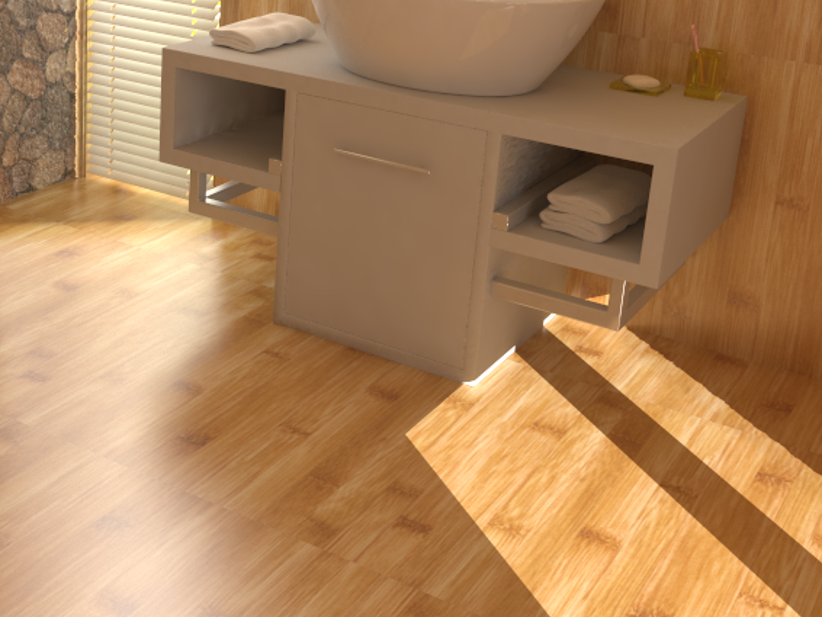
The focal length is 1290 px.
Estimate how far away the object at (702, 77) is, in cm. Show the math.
Edges: (709, 49), (702, 99)
Real span ≈ 10.3 cm
Span in the image = √((709 - 702)² + (99 - 49)²) = 50 px
Depth = focal length · real span / span in the image = 1290 · 10.3 / 50 = 265.7 cm
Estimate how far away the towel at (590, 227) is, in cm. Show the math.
Edges: (540, 219), (644, 216)
Real span ≈ 20.7 cm
Span in the image = √((644 - 540)² + (219 - 216)²) = 104 px
Depth = focal length · real span / span in the image = 1290 · 20.7 / 104 = 256.8 cm
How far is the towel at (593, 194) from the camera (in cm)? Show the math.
Edges: (548, 200), (650, 177)
Real span ≈ 20.6 cm
Span in the image = √((650 - 548)² + (200 - 177)²) = 105 px
Depth = focal length · real span / span in the image = 1290 · 20.6 / 105 = 253.1 cm
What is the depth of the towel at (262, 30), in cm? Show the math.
Edges: (214, 44), (309, 21)
Real span ≈ 22.5 cm
Span in the image = √((309 - 214)² + (44 - 21)²) = 98 px
Depth = focal length · real span / span in the image = 1290 · 22.5 / 98 = 296.2 cm
